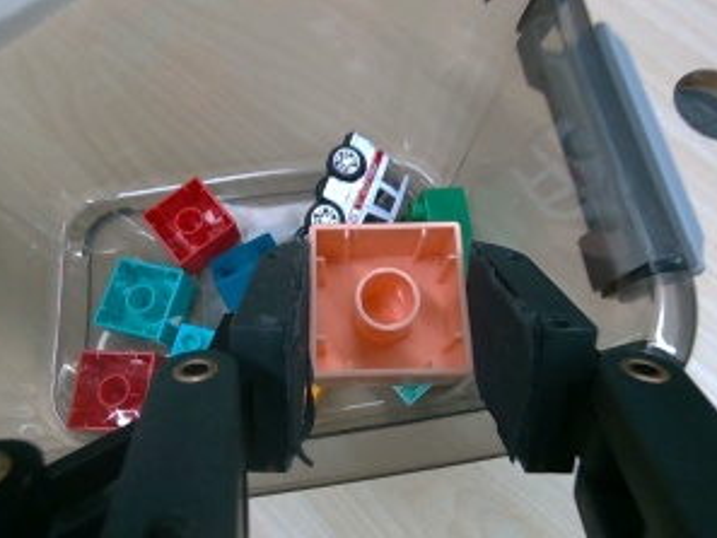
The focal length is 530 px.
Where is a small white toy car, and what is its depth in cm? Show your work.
Position in the image: (360, 199)
Opposite edges: (324, 178), (399, 205)
Size in pixels = sqrt((399 - 324)^2 + (205 - 178)^2) = 80 px
Physical size ≈ 3.6 cm
Depth = focal length * physical size / size in pixels = 530 * 3.6 / 80 = 23.9 cm
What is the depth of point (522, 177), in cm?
18.7
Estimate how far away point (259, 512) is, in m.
0.22
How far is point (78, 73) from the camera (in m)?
0.31
